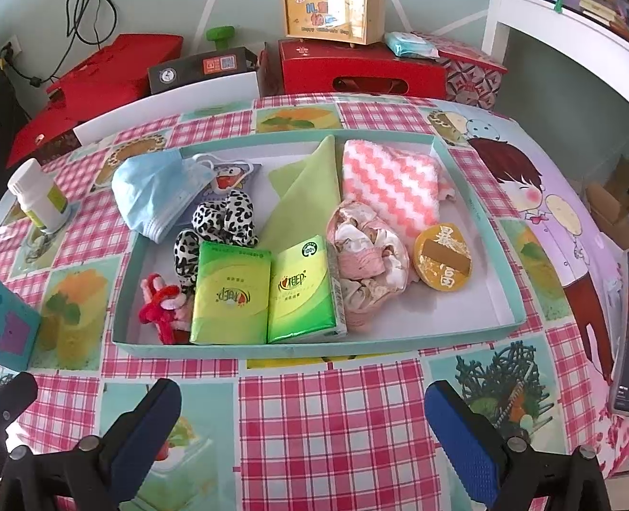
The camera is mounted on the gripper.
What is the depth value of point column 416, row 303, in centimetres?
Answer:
Around 20.4 centimeters.
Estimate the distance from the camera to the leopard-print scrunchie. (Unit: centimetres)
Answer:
The depth is 20.8 centimeters.
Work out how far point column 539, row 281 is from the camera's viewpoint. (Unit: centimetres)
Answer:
21.3 centimeters.
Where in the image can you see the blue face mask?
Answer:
column 157, row 193
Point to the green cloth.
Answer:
column 309, row 183
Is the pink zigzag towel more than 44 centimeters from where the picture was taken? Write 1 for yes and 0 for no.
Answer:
0
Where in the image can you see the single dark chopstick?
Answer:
The camera can't see the single dark chopstick from here.
